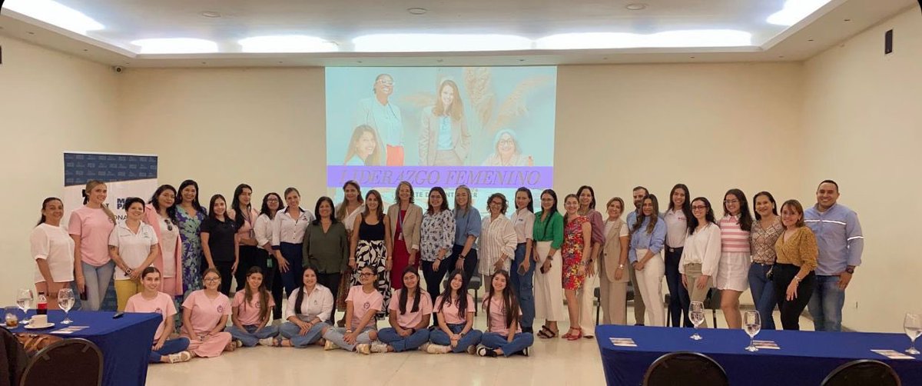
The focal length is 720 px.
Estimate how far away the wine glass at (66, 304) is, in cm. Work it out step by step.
Endpoints: (66, 288), (66, 324)
Actual size ≈ 19.5 cm
Size in pixels = 324 − 288 = 36 px
Distance from the camera = focal length × actual size ÷ size in pixels = 720 × 19.5 ÷ 36 = 390.0 cm
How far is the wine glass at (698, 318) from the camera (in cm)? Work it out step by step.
Endpoints: (696, 301), (698, 340)
Actual size ≈ 18.6 cm
Size in pixels = √((698 − 696)² + (340 − 301)²) = 39 px
Distance from the camera = focal length × actual size ÷ size in pixels = 720 × 18.6 ÷ 39 = 343.4 cm
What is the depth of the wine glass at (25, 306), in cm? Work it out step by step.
Endpoints: (30, 289), (21, 323)
Actual size ≈ 18.6 cm
Size in pixels = √((30 − 21)² + (323 − 289)²) = 35 px
Distance from the camera = focal length × actual size ÷ size in pixels = 720 × 18.6 ÷ 35 = 382.6 cm
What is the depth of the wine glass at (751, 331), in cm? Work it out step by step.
Endpoints: (752, 310), (752, 352)
Actual size ≈ 18.9 cm
Size in pixels = 352 − 310 = 42 px
Distance from the camera = focal length × actual size ÷ size in pixels = 720 × 18.9 ÷ 42 = 324.0 cm
